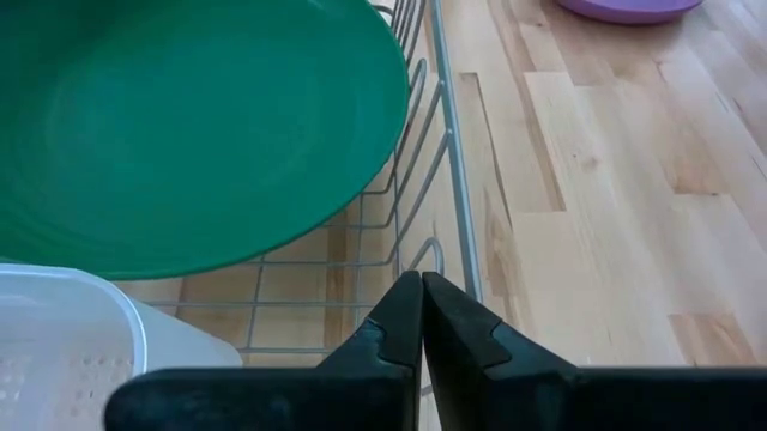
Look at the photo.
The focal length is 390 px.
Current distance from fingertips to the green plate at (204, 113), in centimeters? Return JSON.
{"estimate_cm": 18.7}
